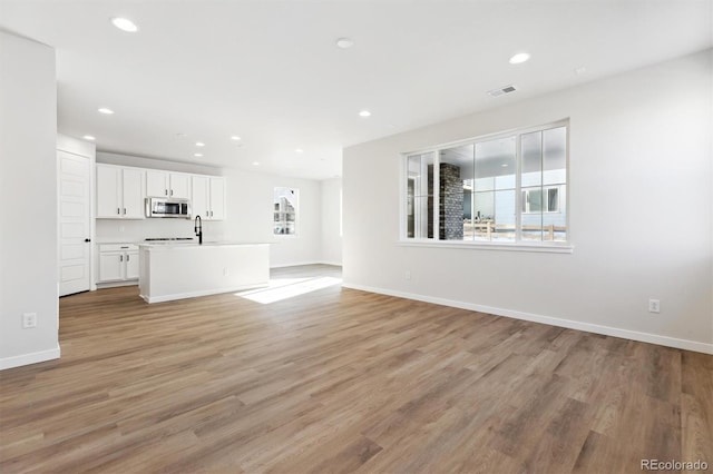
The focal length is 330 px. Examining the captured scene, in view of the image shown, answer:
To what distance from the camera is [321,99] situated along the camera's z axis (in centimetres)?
397

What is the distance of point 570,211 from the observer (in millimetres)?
3646

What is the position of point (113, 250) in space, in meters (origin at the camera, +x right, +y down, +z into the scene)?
(-4.72, 0.27, 6.36)

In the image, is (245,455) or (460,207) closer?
(245,455)

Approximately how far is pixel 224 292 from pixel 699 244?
241 inches

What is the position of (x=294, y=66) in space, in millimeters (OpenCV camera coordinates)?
(-599, -1656, 3172)

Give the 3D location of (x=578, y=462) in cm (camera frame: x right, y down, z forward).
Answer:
(108, 110, 160)

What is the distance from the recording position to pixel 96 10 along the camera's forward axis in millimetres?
2391

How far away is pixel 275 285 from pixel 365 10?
509 cm

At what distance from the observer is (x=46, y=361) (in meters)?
2.79

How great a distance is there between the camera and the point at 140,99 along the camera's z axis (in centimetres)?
397

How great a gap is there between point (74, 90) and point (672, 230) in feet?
21.1

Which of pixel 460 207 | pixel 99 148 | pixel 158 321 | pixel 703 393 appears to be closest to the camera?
pixel 703 393

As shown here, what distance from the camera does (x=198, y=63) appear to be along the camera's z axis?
3.13m

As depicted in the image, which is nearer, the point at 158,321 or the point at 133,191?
the point at 158,321

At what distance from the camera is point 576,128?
3.59 m

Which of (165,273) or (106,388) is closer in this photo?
(106,388)

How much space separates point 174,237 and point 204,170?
5.78 ft

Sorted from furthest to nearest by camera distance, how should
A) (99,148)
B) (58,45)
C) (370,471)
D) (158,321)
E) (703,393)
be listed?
(99,148)
(158,321)
(58,45)
(703,393)
(370,471)

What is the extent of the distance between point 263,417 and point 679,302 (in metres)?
3.77

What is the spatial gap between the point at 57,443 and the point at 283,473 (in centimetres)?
126

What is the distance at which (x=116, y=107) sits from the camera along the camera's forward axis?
4.23m

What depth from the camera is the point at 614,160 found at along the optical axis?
11.1 ft
